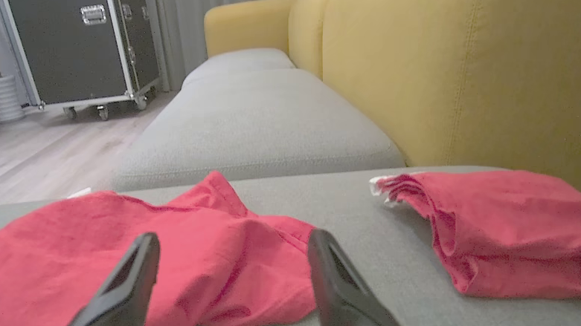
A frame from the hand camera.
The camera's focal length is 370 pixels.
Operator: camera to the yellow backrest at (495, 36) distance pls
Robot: The distance between the lens and the yellow backrest at (495, 36) is 56.3 cm.
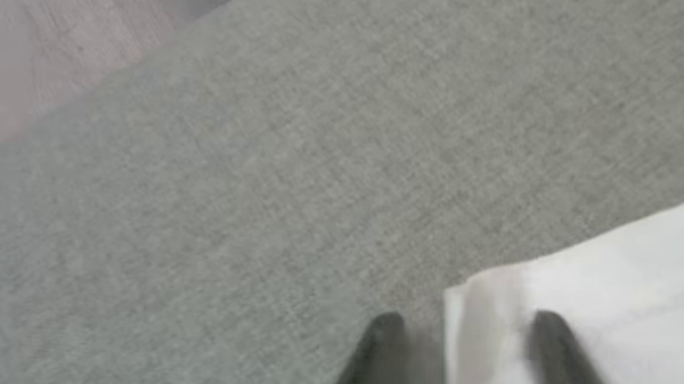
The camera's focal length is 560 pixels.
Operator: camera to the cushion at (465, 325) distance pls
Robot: The distance between the lens and the cushion at (465, 325) is 10.0 cm.
